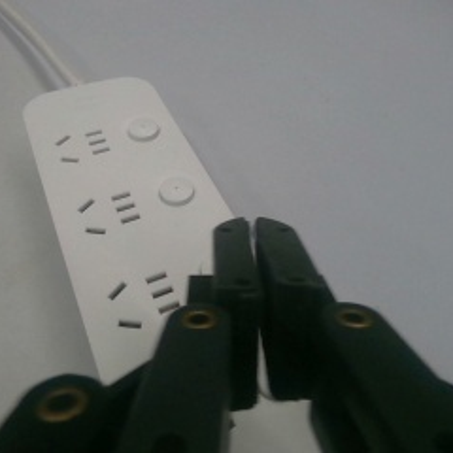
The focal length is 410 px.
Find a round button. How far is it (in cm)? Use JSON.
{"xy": [176, 191], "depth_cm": 17.1}
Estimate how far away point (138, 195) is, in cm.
17.1
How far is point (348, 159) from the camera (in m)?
0.237
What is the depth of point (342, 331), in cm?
6.3
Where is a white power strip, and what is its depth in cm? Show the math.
Pixel: (134, 201)
Endpoints: (61, 243), (219, 195)
Span in the image = √((219 − 61)² + (243 − 195)²) = 165 px
True span ≈ 6.6 cm
Distance = focal length × true span ÷ span in the image = 410 × 6.6 ÷ 165 = 16.4 cm
